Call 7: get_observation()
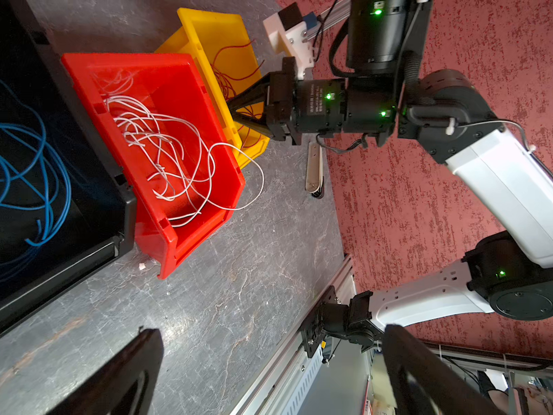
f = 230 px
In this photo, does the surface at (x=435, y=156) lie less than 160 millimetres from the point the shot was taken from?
nope
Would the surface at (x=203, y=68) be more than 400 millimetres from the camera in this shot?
nope
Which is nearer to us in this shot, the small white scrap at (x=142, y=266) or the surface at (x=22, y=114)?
In this photo, of the small white scrap at (x=142, y=266) and the surface at (x=22, y=114), the one closer to the camera is the surface at (x=22, y=114).
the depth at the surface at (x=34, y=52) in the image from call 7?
The distance from the camera to the surface at (x=34, y=52) in the image from call 7 is 140 millimetres.
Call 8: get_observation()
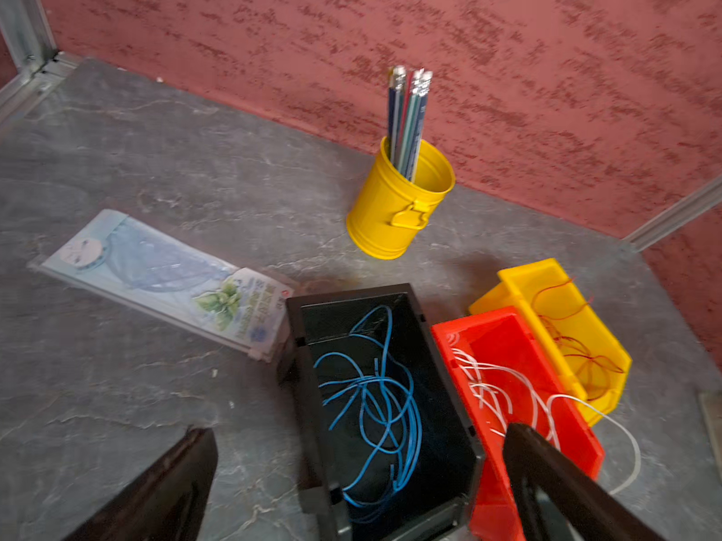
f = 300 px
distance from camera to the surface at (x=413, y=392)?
The range from the camera to the surface at (x=413, y=392) is 269 millimetres.
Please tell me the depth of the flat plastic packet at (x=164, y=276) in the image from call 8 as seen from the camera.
The z-distance from the camera to the flat plastic packet at (x=164, y=276) in the image from call 8 is 281 millimetres.
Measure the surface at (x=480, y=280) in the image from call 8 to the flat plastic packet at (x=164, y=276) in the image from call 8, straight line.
The surface at (x=480, y=280) in the image from call 8 and the flat plastic packet at (x=164, y=276) in the image from call 8 sit about 400 millimetres from each other.
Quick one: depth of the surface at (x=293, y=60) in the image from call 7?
The camera is separated from the surface at (x=293, y=60) in the image from call 7 by 248 millimetres.
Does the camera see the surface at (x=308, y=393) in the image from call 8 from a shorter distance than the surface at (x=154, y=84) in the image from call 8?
yep
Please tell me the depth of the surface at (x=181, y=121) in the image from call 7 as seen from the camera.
The scene depth at the surface at (x=181, y=121) in the image from call 7 is 271 millimetres.
